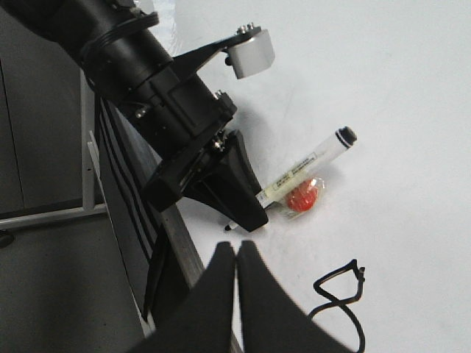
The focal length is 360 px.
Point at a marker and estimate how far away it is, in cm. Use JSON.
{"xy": [342, 140], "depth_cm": 26.0}
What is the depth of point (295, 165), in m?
0.29
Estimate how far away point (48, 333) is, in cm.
104.1
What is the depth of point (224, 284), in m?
0.09
